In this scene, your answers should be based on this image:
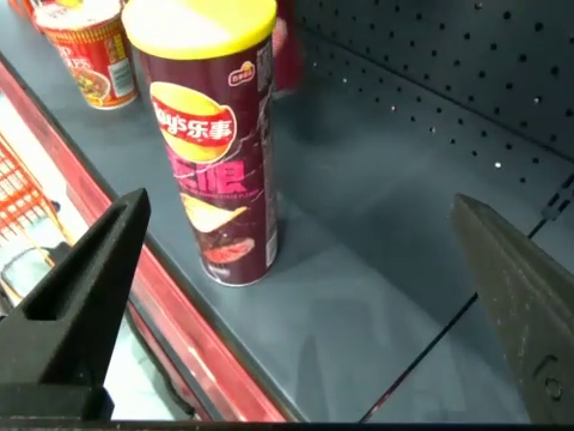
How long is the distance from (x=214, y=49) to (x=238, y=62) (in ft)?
0.042

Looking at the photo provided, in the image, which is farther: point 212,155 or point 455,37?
point 455,37

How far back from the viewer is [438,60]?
37.4 centimetres

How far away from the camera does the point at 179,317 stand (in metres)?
0.322

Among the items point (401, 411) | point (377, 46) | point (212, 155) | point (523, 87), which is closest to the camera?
point (212, 155)

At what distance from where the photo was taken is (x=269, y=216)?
27.2 centimetres

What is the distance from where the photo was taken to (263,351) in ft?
0.942

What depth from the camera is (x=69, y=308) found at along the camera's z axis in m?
0.076

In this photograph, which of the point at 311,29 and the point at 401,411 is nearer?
the point at 401,411

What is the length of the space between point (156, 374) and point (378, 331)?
96.9 cm

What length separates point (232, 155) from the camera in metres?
0.211

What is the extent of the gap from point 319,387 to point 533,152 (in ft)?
0.902

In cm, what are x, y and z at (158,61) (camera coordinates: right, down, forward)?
(-5.7, -6.8, 17.0)

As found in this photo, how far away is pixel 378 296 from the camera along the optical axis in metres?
0.314

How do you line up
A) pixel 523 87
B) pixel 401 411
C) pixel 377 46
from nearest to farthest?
1. pixel 401 411
2. pixel 523 87
3. pixel 377 46

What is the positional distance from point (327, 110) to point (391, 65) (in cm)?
8.4

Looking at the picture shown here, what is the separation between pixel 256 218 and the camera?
0.259 m

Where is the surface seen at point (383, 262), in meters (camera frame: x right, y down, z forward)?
(0.081, 0.040, 0.334)

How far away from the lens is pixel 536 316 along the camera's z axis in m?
0.084

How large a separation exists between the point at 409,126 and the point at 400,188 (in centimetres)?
9.1

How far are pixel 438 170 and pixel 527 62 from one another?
121 millimetres

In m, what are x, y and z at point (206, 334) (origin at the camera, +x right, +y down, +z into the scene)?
(-0.062, 0.092, 0.299)
